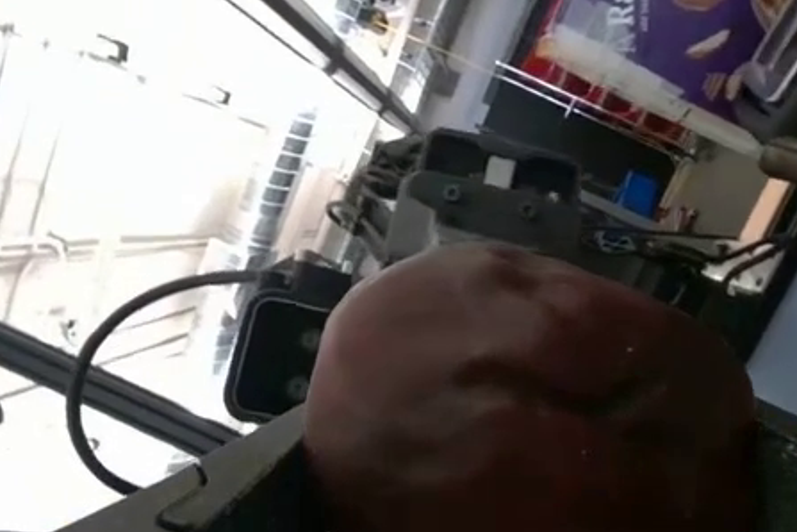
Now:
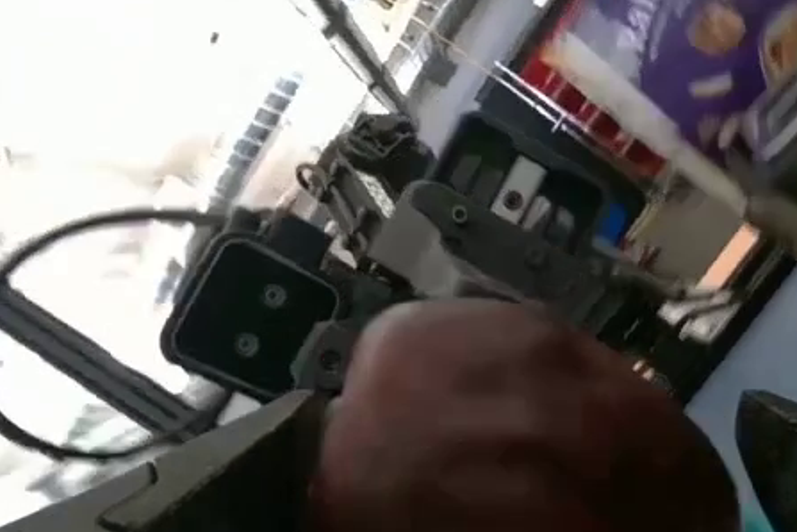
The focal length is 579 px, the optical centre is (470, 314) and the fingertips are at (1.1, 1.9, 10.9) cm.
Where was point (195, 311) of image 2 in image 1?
[247, 366]
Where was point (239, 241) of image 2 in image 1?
[269, 300]
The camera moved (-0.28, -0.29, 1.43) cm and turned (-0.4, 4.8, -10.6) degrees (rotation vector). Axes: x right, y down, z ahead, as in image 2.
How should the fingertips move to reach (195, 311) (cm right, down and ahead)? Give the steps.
Match in image 1: (247, 366)
Lens distortion: too large to triangulate
Depth ≈ 18.8 cm
Right of the camera = (x - centre x) × depth / focal length = (195 - 470) × 18.8 / 579 = -8.9 cm
Down from the camera = (y - centre y) × depth / focal length = (311 - 314) × 18.8 / 579 = -0.1 cm
From the fingertips = (right, down, depth) - fingertips = (-8.9, -0.1, 18.8) - (1.1, 1.9, 10.9) = (-10.0, -2.0, 7.9) cm
Is that point where the fingertips would close? no
